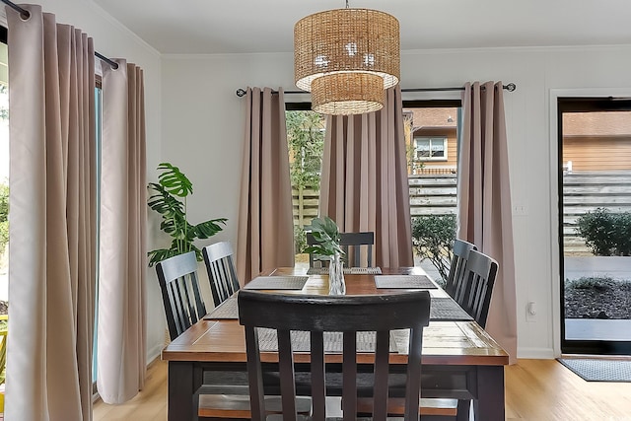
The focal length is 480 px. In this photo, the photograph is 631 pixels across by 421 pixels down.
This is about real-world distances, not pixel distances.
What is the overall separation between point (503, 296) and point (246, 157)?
7.56 feet

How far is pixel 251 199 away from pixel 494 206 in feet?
6.32

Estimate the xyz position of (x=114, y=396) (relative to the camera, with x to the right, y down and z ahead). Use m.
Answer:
(-1.23, 1.15, 2.92)

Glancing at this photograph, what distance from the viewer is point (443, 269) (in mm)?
4051

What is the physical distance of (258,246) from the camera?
382 cm

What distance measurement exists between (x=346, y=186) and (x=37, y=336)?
2.36 meters

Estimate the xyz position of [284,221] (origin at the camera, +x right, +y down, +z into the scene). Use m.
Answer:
(-0.25, 0.09, 3.89)

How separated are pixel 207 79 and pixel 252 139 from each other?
0.71 metres

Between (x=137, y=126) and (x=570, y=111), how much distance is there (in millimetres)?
3383

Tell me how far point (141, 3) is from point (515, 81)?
9.36 ft

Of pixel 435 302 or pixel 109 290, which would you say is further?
pixel 109 290

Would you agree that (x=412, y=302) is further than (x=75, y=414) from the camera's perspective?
No

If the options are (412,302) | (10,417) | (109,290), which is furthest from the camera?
(109,290)

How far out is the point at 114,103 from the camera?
295 centimetres

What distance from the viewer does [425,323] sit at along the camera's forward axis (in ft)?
3.55

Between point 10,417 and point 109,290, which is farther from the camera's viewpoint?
point 109,290

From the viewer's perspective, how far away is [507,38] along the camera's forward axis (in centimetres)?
363

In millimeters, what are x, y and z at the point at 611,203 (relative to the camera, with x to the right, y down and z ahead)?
(2446, -57, 3926)

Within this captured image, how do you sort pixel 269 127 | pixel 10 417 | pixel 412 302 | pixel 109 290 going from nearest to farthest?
pixel 412 302 → pixel 10 417 → pixel 109 290 → pixel 269 127

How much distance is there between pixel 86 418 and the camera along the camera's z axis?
2.46 metres

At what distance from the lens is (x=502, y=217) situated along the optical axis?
3697 mm

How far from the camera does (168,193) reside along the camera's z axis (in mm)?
3615

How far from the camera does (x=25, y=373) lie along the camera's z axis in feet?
6.71
